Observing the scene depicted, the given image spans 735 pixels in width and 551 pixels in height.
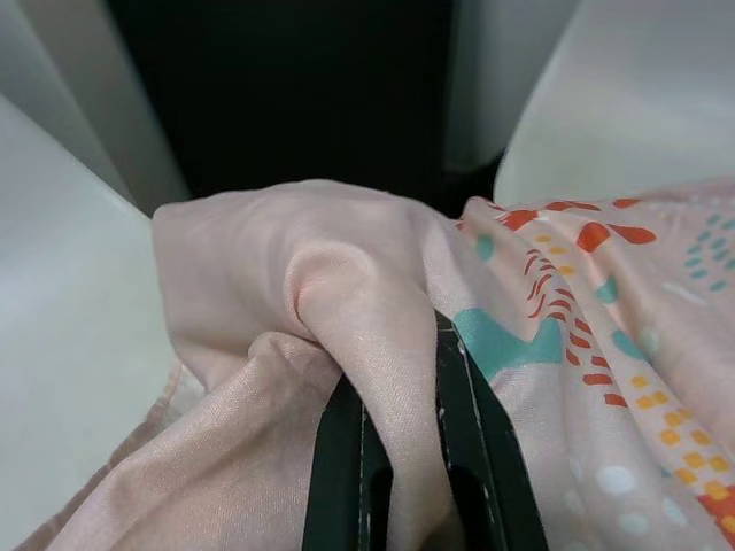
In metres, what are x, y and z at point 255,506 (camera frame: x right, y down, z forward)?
(-0.022, 0.045, 0.090)

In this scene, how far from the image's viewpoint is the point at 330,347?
0.272 ft

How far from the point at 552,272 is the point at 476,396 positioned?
0.076 metres

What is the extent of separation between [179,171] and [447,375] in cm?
89.1

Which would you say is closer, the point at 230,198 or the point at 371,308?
the point at 371,308

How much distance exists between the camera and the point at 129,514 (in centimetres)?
8.8

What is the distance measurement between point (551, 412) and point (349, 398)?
0.049 m

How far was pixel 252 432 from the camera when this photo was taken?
92 millimetres

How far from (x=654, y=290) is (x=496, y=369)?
8.3 cm

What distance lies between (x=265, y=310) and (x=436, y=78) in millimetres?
776

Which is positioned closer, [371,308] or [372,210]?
[371,308]

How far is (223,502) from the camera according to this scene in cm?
9.1

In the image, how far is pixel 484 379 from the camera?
0.079 metres

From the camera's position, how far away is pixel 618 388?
0.117m

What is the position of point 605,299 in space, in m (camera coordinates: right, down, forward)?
(0.077, 0.008, 0.153)

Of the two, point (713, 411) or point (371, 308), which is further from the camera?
point (713, 411)

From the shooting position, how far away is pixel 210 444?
0.293ft

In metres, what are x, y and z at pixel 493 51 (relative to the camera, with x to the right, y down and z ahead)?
(0.231, -0.424, 0.884)

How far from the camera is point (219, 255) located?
0.133m

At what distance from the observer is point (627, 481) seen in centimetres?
9.6

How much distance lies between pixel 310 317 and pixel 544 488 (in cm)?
5.6
